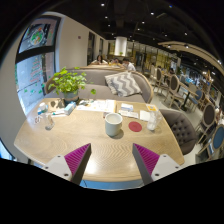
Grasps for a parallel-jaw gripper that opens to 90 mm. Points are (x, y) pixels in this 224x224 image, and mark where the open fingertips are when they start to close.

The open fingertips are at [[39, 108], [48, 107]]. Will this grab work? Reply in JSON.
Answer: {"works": true}

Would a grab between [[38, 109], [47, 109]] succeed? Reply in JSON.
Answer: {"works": true}

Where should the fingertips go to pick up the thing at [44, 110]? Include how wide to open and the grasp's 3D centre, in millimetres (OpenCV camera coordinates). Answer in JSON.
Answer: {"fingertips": [[38, 109], [48, 109]], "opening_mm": 82, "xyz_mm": [-390, -15, 377]}

